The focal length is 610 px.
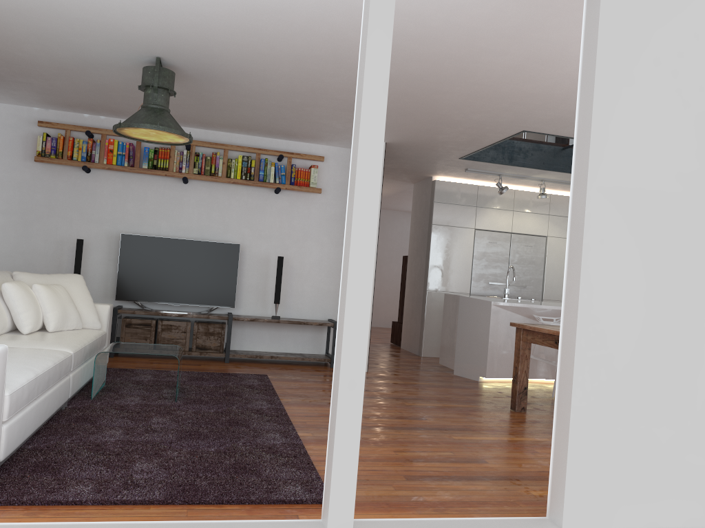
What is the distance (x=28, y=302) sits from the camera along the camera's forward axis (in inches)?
173

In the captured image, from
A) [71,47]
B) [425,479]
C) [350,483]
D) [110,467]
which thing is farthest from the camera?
[71,47]

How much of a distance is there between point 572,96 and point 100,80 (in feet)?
12.7

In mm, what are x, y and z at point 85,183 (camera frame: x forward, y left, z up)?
(6474, 2829, 858)

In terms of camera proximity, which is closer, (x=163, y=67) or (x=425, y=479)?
(x=425, y=479)

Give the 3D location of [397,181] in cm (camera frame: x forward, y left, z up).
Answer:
(924, -68, 124)

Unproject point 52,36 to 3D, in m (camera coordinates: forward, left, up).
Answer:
(4.24, 2.08, 1.58)

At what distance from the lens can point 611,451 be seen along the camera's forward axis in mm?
2232

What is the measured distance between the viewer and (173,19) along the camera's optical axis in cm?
377

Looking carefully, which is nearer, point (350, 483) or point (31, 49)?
point (350, 483)

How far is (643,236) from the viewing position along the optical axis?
227cm

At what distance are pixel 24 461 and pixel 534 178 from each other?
22.1 ft

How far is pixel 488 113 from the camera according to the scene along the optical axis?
523cm

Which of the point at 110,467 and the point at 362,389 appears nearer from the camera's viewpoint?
the point at 362,389

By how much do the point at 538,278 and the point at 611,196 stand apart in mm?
6759

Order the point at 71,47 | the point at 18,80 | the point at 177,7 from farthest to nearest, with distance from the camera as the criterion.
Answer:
the point at 18,80
the point at 71,47
the point at 177,7

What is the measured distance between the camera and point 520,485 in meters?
3.16

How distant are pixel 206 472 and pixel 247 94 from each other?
11.2 feet

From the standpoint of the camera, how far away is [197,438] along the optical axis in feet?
11.4

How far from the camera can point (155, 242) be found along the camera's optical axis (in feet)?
21.1

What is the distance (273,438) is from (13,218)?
171 inches

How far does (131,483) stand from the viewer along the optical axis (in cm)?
269

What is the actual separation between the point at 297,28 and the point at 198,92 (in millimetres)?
1856
